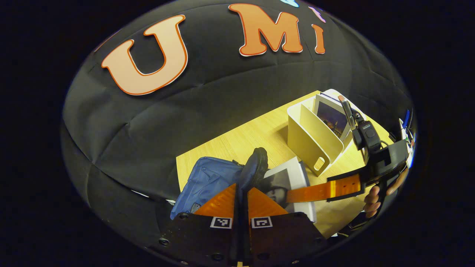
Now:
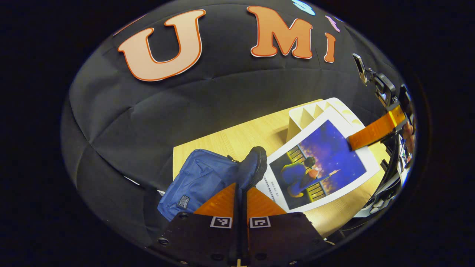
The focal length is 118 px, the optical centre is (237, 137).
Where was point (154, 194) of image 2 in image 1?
[164, 204]
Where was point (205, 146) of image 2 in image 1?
[207, 153]
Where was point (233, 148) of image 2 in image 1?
[235, 151]
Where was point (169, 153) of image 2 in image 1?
[172, 163]
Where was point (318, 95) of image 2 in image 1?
[314, 87]
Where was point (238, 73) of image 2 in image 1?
[229, 75]
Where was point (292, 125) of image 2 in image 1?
[291, 122]
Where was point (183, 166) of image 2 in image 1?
[191, 175]
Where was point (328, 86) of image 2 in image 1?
[323, 77]
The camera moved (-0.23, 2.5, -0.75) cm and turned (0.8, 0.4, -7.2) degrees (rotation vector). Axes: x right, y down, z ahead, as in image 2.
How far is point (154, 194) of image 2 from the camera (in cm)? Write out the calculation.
Same point in image 1: (164, 204)
Lens distortion: too large to triangulate
Depth by eye ≈ 49.7 cm
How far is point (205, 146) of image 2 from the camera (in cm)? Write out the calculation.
Same point in image 1: (207, 153)
Lens distortion: small
With the camera's turn undone = (207, 153) rotated by (-0.8, -0.4, 7.2) degrees = (204, 151)
Shift in y = 151 - 146 = 5 px, too small to triangulate
Depth by eye ≈ 59.3 cm
